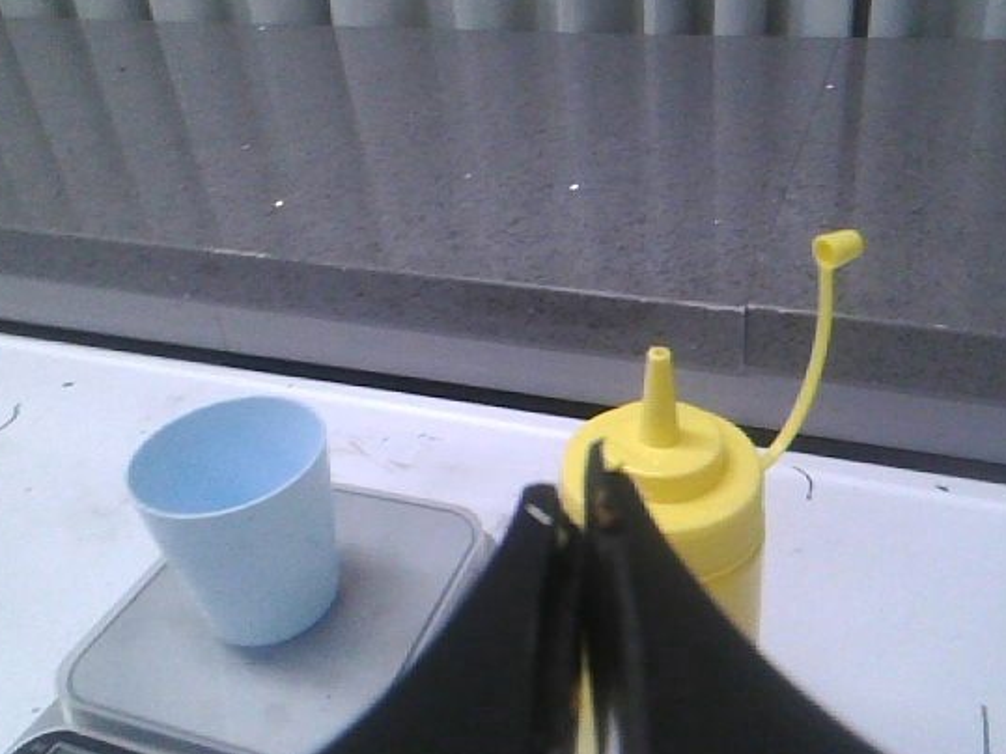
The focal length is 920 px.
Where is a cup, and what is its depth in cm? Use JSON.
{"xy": [243, 450], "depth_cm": 38.6}
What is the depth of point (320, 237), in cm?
60.8
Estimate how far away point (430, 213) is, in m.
0.633
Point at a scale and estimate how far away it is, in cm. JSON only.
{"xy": [152, 691], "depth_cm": 36.6}
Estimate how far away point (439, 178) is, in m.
0.694
